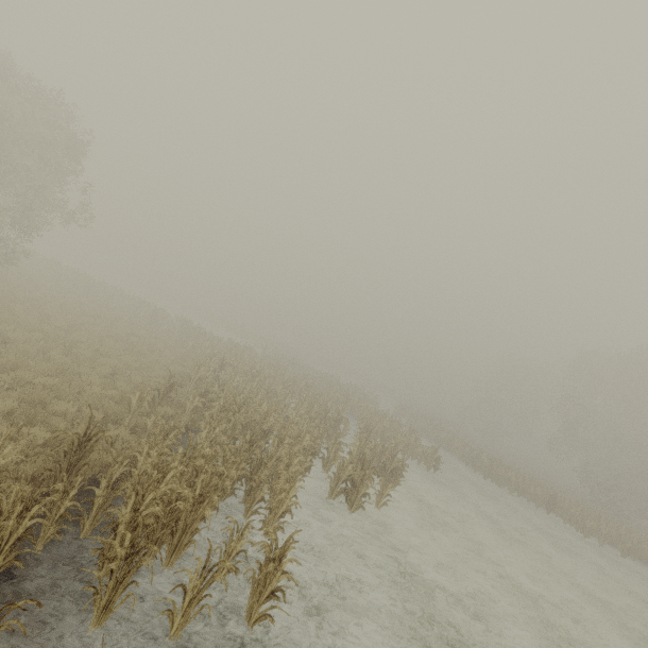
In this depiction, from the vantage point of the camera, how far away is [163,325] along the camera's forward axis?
32405 mm

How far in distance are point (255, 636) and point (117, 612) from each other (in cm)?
230

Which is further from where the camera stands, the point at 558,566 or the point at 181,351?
the point at 181,351

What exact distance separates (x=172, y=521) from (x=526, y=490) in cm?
2984

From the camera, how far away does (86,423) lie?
9365 mm

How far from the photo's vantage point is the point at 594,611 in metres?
12.9

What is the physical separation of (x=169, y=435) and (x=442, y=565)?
978 cm

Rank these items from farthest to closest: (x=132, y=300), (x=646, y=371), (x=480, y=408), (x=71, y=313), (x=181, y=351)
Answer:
1. (x=480, y=408)
2. (x=646, y=371)
3. (x=132, y=300)
4. (x=181, y=351)
5. (x=71, y=313)

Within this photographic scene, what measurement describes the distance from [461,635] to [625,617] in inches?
423

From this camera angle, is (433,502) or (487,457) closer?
(433,502)

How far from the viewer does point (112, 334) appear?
2061cm

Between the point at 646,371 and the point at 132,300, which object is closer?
the point at 132,300

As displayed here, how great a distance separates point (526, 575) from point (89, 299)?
33233 millimetres

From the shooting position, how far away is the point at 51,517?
562 cm

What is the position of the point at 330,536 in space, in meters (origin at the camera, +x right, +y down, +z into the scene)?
(0.21, 6.26, 10.07)

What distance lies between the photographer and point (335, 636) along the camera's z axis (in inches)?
264

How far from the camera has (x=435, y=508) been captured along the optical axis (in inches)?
644

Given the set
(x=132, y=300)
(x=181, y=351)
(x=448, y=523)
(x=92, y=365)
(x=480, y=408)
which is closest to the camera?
(x=92, y=365)

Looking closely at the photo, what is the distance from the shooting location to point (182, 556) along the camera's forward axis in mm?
6905

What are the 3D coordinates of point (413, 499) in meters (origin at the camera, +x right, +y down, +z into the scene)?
(4.29, 8.38, 16.23)

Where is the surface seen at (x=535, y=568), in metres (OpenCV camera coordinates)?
(9.04, 10.44, 14.46)

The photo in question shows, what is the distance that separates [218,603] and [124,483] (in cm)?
275
